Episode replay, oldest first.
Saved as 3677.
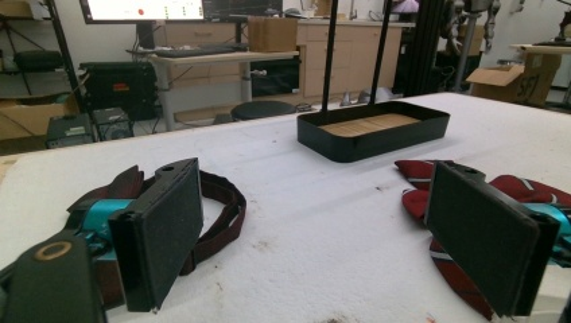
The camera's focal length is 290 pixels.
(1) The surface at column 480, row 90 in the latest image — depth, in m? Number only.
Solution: 2.08
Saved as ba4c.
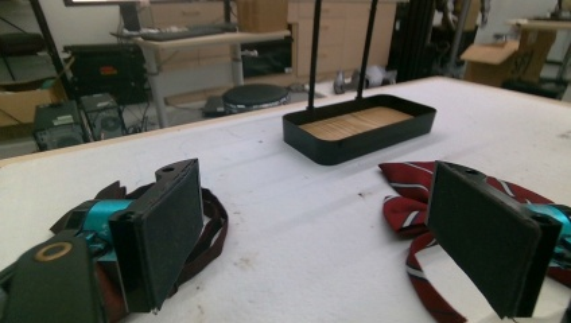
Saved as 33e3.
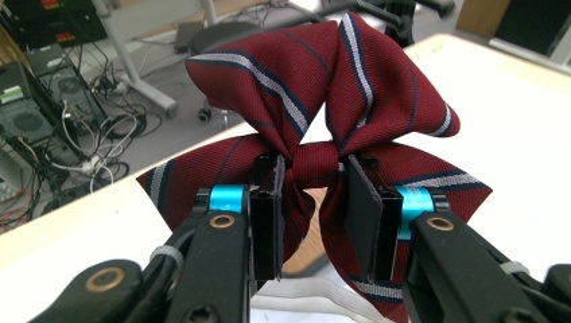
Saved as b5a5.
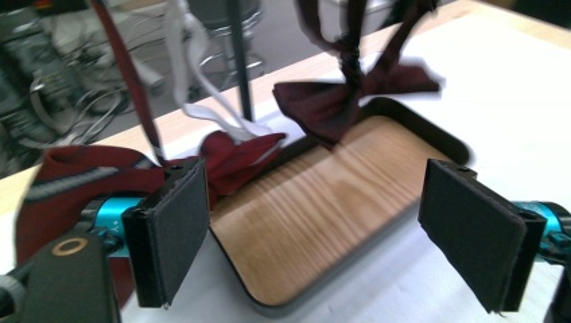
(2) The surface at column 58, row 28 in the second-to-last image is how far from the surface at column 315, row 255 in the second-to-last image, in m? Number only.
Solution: 2.64
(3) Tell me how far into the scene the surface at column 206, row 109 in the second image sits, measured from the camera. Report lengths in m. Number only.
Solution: 2.31
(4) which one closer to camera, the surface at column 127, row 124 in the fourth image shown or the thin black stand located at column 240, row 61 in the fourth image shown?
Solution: thin black stand located at column 240, row 61 in the fourth image shown
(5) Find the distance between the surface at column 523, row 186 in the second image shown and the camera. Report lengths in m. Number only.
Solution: 0.28
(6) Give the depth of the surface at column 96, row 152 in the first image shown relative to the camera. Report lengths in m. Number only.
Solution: 0.33
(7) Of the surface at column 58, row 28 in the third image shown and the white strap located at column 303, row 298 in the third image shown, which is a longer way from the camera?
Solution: surface at column 58, row 28 in the third image shown
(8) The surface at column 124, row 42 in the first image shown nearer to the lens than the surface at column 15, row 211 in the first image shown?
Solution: No
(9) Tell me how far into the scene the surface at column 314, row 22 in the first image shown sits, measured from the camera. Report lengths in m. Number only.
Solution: 2.66
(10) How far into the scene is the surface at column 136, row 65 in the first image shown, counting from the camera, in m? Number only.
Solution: 2.39
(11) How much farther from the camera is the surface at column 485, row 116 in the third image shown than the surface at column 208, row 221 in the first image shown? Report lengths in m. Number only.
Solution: 0.19
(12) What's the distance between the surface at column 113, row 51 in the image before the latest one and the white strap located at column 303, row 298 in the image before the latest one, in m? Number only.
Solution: 2.42
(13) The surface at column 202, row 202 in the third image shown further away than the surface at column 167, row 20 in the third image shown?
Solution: No
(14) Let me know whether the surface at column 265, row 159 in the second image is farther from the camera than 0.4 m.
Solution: No
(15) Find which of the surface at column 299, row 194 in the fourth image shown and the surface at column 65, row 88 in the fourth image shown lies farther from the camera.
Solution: surface at column 65, row 88 in the fourth image shown
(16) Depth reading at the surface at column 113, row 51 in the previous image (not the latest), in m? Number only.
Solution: 2.11
